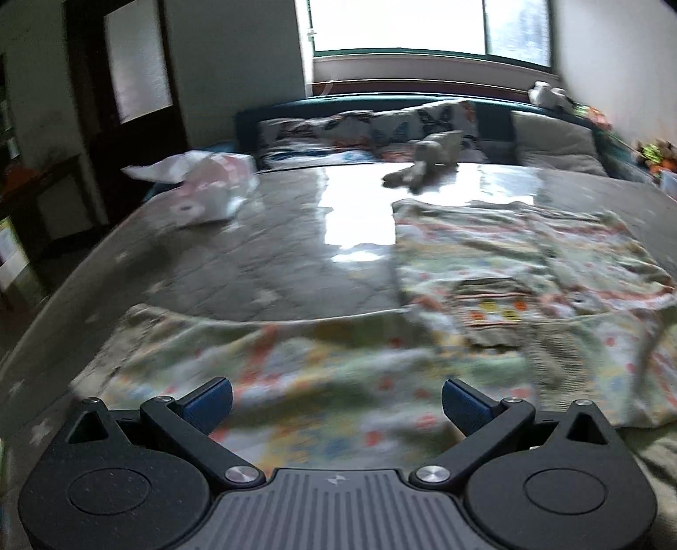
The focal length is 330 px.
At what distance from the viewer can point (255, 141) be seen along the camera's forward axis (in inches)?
65.66

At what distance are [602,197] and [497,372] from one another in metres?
0.486

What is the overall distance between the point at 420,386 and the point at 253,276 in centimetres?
17.8

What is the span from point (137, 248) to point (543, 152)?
1.967m

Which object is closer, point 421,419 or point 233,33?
point 421,419

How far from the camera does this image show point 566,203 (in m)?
0.391

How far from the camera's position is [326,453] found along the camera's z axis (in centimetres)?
14.4

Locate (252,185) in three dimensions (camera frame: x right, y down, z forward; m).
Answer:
(-0.128, -0.136, 0.466)

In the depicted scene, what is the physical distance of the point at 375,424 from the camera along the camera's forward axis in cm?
15.5

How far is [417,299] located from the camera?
0.227m

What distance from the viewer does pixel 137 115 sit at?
1.906 metres

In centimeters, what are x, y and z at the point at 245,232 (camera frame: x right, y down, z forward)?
(-10.6, -5.0, 36.2)

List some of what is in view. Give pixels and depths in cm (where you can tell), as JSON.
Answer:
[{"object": "tissue pack", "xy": [207, 185], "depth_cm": 37.8}, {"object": "dark cabinet", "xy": [0, 159]}, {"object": "bright window", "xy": [423, 23]}, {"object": "glossy table", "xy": [292, 238], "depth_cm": 34.0}, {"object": "pale stuffed toy", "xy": [423, 161], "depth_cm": 47.7}, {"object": "light patterned garment", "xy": [490, 278], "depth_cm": 24.8}]

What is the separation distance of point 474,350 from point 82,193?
2.761 meters

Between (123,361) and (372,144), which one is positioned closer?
(123,361)

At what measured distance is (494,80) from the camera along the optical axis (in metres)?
1.997

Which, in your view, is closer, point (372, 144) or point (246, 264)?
point (246, 264)

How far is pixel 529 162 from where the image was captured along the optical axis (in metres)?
1.521
